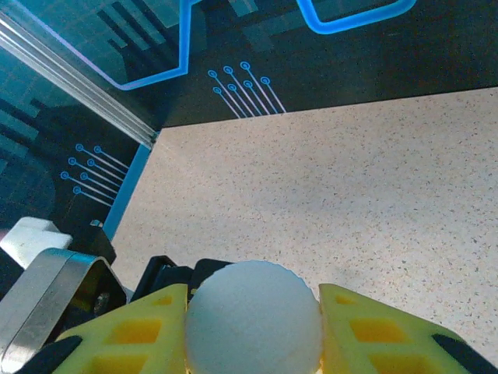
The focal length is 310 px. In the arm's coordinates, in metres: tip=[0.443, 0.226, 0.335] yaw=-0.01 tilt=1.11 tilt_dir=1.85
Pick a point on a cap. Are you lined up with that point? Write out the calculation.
Cap: pixel (253, 319)
Where the gripper would land, going straight down: (254, 303)
Offset right in the image ~ 0.006 m
Offset up in the image ~ -0.007 m
Image right, in the arm's axes = (cos(yaw), sin(yaw)) = (cos(-0.01), sin(-0.01)) = (1.000, -0.010)
Image up, in the arm's axes = (-sin(yaw), cos(yaw)) = (0.010, 1.000)
Move = offset right * image right + offset up * image up = 0.006 * (1.000, -0.010) + (-0.007) * (0.010, 1.000) = (0.006, -0.007) m
New position = tip + move = (0.443, 0.226) + (0.006, -0.007) = (0.449, 0.219) m
Distance to move = sqrt(0.006**2 + (-0.007)**2) = 0.009 m
Lined up (within 0.02 m)? 0.009 < 0.02, so yes
